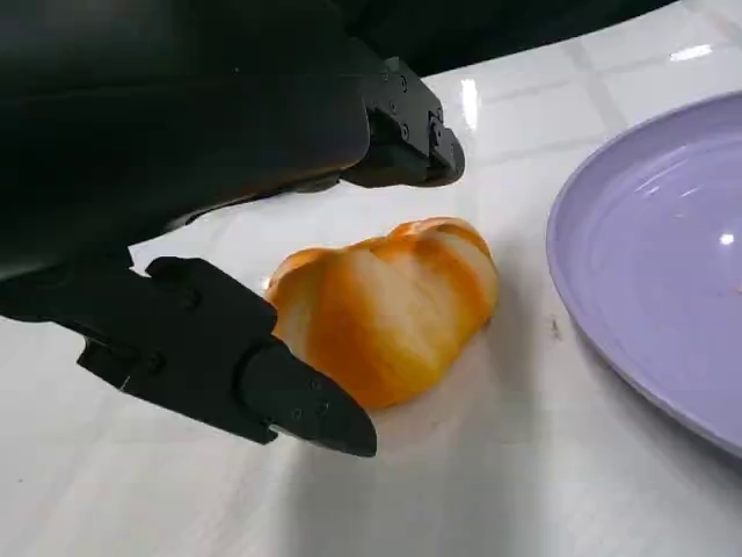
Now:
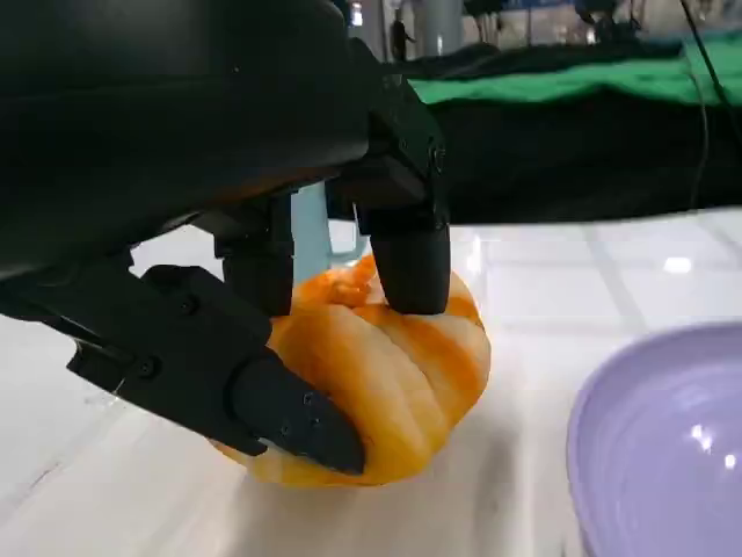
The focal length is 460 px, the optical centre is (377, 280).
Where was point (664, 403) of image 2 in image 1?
[645, 184]
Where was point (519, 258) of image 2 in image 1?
[506, 92]
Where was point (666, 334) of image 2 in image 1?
[642, 123]
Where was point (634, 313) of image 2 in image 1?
[620, 116]
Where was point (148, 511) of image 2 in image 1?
hidden
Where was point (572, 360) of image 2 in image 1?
[563, 172]
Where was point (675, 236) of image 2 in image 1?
[662, 28]
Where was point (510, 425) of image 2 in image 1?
[512, 237]
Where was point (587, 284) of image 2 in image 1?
[573, 101]
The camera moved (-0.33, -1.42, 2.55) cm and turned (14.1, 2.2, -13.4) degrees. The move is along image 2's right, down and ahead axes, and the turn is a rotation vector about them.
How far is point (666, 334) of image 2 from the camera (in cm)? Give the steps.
In image 1: (642, 123)
Lens distortion: small
With the camera's turn undone = (642, 123) rotated by (-14.1, -2.2, 13.4) degrees = (625, 302)
Disparity in x = 625 − 666 = -41 px
Pixels from centre = 625 − 377 = 248 px
Depth = (focal length × move right − pixels from centre × move ahead) / disparity = (460 × (-0.33) − 248 × 2.55) / (-41) = (-151.8 − 632.4) / (-41) = -784.2 / (-41) = 19.1 cm
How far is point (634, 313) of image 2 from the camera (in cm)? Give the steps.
In image 1: (620, 116)
Lens distortion: small
With the camera's turn undone = (620, 116) rotated by (-14.1, -2.2, 13.4) degrees = (606, 291)
Disparity in x = 606 − 634 = -28 px
Pixels from centre = 606 − 377 = 229 px
Depth = (focal length × move right − pixels from centre × move ahead) / disparity = (460 × (-0.33) − 229 × 2.55) / (-28) = (-151.8 − 583.95) / (-28) = -735.75 / (-28) = 26.3 cm
